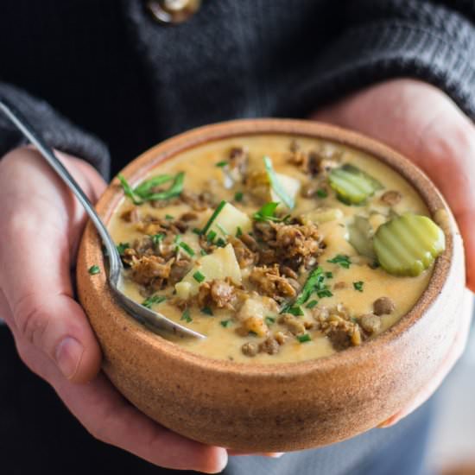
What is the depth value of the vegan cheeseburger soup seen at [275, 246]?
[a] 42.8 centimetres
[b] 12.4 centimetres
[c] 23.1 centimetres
[a] 42.8 centimetres
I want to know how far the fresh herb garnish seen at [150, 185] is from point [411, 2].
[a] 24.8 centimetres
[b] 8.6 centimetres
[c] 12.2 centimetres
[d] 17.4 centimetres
[d] 17.4 centimetres
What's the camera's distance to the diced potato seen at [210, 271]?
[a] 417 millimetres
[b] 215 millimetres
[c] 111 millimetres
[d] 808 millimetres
[a] 417 millimetres
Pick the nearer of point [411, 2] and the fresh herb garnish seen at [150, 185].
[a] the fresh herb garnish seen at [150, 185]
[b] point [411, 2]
[a] the fresh herb garnish seen at [150, 185]
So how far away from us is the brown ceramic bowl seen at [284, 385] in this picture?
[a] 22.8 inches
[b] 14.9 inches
[b] 14.9 inches
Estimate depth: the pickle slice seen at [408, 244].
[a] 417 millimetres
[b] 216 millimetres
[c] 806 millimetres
[a] 417 millimetres
